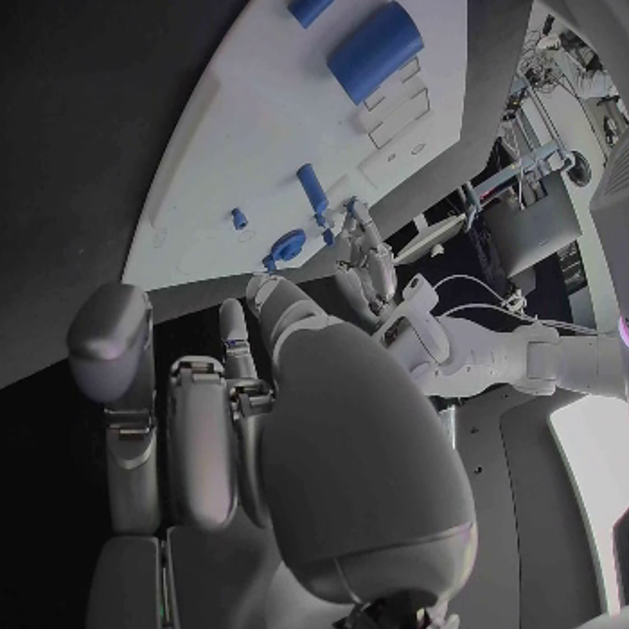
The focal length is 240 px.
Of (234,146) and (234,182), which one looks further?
(234,182)

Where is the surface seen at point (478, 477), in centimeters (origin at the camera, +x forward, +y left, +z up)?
(187.2, -168.1, -122.3)

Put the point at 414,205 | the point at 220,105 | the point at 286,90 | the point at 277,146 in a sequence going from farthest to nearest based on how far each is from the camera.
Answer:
1. the point at 414,205
2. the point at 277,146
3. the point at 286,90
4. the point at 220,105

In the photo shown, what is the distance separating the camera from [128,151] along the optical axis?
11.6 centimetres

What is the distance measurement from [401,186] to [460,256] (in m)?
2.56

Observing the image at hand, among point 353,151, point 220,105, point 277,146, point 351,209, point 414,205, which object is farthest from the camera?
point 414,205

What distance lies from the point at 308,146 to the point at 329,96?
43mm

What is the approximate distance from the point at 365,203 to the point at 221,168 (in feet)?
0.92

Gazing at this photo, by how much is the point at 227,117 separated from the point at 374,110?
0.13 metres

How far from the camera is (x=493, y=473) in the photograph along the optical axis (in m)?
1.79

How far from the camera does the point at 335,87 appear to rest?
161 mm

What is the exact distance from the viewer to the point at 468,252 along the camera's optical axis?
8.061 feet

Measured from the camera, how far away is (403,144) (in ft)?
0.90

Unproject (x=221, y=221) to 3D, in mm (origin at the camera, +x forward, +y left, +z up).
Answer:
(214, 86, 72)

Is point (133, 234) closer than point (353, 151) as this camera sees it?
Yes

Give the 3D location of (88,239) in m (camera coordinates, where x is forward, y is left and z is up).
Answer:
(0.139, 0.179, 0.056)

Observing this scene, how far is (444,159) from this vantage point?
0.42m

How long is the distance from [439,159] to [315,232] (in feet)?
0.90

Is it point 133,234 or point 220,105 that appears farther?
point 133,234

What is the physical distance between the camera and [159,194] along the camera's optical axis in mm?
145

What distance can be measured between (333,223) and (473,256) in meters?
2.72

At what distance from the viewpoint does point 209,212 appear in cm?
19.1

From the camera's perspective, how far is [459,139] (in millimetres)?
338
